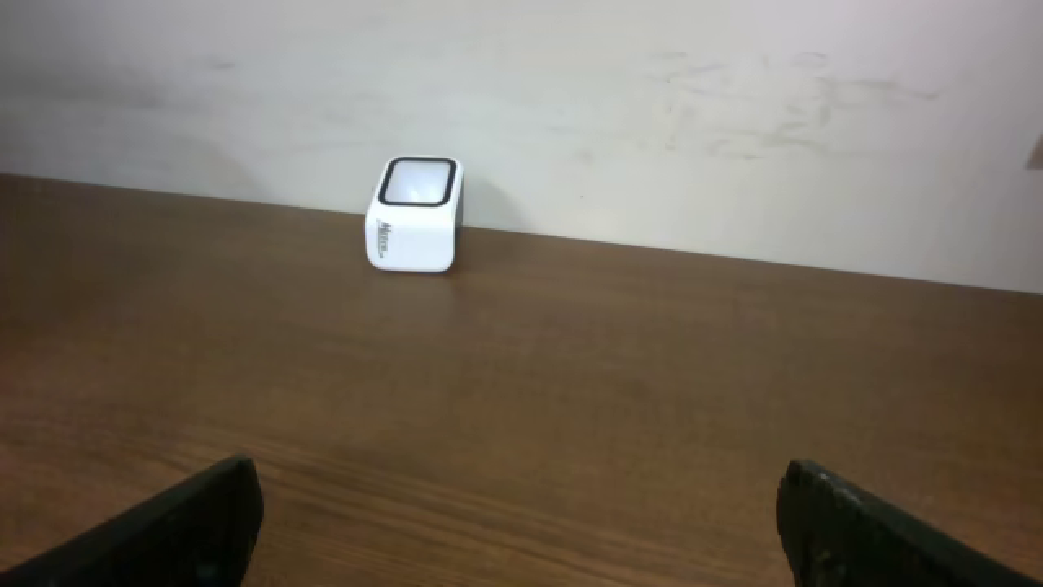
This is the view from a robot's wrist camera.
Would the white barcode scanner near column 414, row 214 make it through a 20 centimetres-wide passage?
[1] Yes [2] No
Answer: 1
